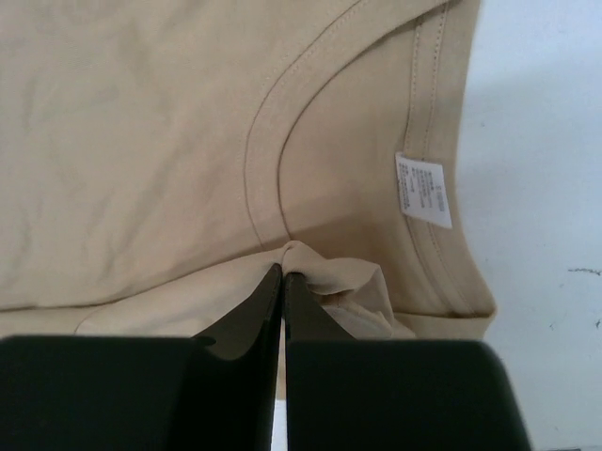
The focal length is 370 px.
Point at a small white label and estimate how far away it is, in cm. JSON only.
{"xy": [423, 196], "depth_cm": 18.1}
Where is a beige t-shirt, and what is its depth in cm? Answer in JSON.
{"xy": [184, 138], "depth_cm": 18.6}
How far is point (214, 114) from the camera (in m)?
0.178
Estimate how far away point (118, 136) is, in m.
0.191
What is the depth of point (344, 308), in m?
0.148
